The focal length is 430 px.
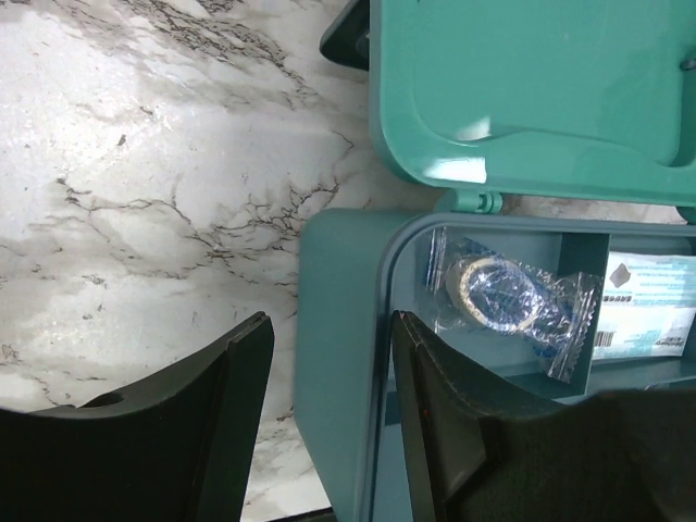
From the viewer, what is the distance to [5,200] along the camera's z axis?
0.671 ft

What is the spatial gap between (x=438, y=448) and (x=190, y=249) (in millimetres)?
198

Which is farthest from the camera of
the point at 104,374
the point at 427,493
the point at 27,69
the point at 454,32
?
the point at 104,374

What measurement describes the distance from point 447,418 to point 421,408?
24mm

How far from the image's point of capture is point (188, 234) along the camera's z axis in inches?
9.32

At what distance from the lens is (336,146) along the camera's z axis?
0.850 ft

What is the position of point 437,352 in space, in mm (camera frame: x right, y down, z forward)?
(20, 20, 101)

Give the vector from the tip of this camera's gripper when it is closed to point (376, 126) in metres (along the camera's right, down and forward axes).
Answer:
(0.016, -0.068, 0.000)

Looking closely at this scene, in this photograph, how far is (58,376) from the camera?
0.224m

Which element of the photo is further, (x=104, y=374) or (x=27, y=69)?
(x=104, y=374)

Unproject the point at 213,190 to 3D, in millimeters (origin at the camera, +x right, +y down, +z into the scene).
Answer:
(-77, -42, 238)

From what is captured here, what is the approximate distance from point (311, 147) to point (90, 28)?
0.123 meters

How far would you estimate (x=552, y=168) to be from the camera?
7.04 inches

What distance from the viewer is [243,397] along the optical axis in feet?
0.346

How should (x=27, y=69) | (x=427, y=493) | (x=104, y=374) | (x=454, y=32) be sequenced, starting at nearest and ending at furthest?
(x=427, y=493)
(x=454, y=32)
(x=27, y=69)
(x=104, y=374)

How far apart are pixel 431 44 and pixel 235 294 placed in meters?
0.167

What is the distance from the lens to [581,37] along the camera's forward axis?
20.5cm

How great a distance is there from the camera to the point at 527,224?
0.166m

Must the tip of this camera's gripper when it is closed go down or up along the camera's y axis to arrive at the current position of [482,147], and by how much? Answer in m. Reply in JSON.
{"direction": "up", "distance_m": 0.065}

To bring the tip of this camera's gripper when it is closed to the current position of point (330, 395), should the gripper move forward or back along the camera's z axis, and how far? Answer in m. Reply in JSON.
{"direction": "forward", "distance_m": 0.052}

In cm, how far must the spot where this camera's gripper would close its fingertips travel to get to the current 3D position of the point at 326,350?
6.1

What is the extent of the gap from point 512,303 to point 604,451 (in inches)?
5.82

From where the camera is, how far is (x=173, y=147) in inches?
8.94

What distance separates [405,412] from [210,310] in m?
0.161

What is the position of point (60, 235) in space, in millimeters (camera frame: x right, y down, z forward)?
(-148, -16, 215)

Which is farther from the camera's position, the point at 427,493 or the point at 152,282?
the point at 152,282

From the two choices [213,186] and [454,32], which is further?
[213,186]
